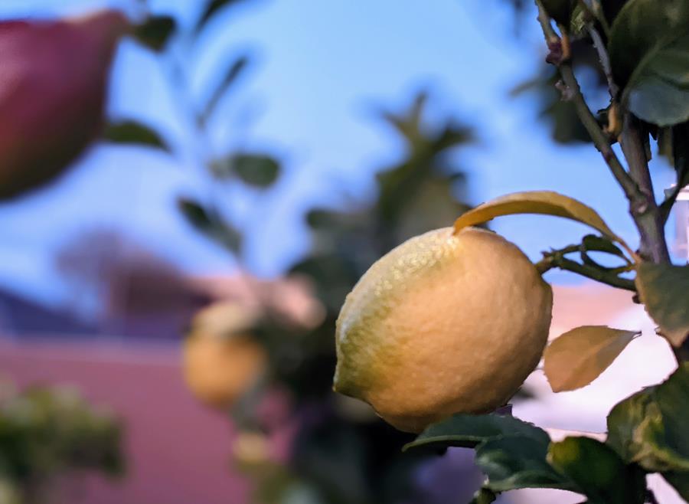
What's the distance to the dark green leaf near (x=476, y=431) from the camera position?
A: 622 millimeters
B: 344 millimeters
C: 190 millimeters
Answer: B: 344 millimeters
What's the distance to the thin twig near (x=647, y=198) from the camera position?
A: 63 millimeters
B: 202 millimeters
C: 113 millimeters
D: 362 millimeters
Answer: D: 362 millimeters
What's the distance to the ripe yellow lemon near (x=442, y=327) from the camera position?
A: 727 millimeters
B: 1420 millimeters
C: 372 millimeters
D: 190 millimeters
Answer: C: 372 millimeters
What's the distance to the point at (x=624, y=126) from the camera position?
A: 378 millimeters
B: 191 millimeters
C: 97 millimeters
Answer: A: 378 millimeters
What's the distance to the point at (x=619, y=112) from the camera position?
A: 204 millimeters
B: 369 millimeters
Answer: B: 369 millimeters
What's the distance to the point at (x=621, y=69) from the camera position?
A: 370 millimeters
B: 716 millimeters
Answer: A: 370 millimeters
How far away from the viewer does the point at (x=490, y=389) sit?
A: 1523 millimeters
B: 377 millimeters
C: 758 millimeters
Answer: B: 377 millimeters
